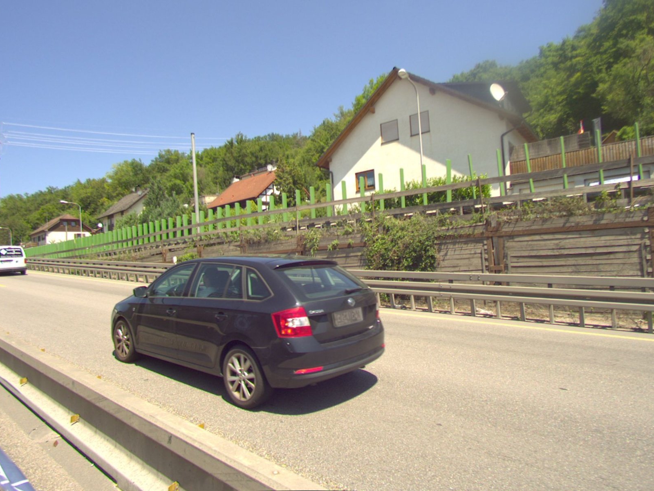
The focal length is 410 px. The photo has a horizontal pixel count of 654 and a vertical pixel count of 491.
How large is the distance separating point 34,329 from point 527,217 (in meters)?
10.7

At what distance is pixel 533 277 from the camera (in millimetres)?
8360

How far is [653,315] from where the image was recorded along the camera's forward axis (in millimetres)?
7106

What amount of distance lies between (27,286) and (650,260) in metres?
23.0

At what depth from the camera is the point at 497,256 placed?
9848mm

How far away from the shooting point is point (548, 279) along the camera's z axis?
8.13 meters

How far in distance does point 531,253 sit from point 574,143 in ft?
47.3

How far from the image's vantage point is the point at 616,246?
329 inches

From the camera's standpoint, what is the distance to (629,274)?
822 centimetres

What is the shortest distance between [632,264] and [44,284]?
2311cm

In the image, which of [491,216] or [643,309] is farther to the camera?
[491,216]

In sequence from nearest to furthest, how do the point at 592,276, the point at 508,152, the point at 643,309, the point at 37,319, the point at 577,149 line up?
the point at 643,309, the point at 592,276, the point at 37,319, the point at 577,149, the point at 508,152

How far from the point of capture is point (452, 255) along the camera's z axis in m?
10.4

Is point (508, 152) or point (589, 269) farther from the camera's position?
point (508, 152)

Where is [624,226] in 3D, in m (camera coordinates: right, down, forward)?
(5.83, -0.36, 8.25)

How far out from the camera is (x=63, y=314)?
9.97 meters

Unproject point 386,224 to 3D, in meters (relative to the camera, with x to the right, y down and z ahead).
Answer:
(1.67, -0.58, 11.51)

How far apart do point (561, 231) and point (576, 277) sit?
4.74 feet

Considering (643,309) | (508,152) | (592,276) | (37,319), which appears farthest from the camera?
(508,152)

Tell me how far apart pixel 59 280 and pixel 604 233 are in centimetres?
2474

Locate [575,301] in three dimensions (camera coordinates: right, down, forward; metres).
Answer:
(4.57, 1.00, 7.70)

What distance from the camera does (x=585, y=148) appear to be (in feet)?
66.3

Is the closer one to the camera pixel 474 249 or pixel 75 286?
pixel 474 249
